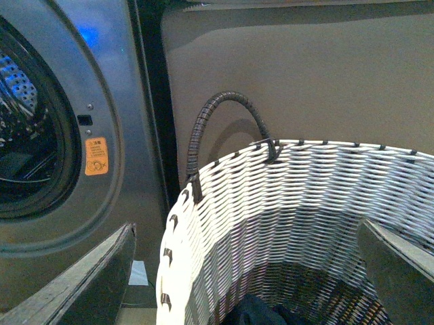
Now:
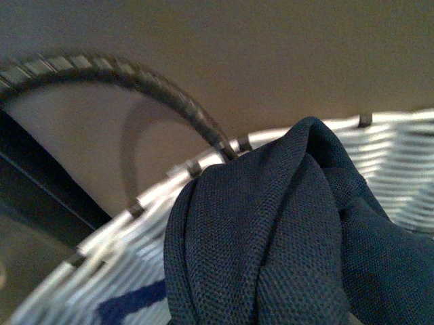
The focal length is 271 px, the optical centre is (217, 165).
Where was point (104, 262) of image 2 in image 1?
[221, 170]
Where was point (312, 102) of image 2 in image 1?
[304, 133]
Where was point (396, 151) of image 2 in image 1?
[338, 159]
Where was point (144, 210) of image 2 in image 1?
[238, 154]
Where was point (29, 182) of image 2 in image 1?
[161, 151]
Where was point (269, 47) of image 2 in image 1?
[292, 107]
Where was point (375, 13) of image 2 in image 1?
[328, 103]
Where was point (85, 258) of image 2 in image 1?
[218, 163]
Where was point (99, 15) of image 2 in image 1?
[238, 85]
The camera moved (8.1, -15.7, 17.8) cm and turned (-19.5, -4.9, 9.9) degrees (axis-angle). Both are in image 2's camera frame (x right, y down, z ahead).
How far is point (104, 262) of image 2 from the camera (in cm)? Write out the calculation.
Match in image 1: (221, 170)
Lens distortion: small
Corrected for the turn = (221, 170) rotated by (19.5, 4.9, -9.9) degrees = (238, 72)
Disparity in y = 72 − 262 = -190 px
Pixels from centre = 72 − 165 = -93 px
Depth = (focal length × move down − pixels from centre × move ahead) ÷ disparity = (271 × (-15.7) − (-93) × 17.8) ÷ (-190) = (-4254.7 − (-1655.4)) ÷ (-190) = -2599.3 ÷ (-190) = 13.7 cm
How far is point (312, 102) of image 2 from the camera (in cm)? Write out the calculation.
Match in image 1: (304, 133)
Lens distortion: small
Corrected for the turn = (304, 133) rotated by (19.5, 4.9, -9.9) degrees = (326, 9)
Disparity in y = 9 − 102 = -93 px
Pixels from centre = 9 − 165 = -156 px
Depth = (focal length × move down − pixels from centre × move ahead) ÷ disparity = (271 × (-15.7) − (-156) × 17.8) ÷ (-93) = (-4254.7 − (-2776.8)) ÷ (-93) = -1477.9 ÷ (-93) = 15.9 cm
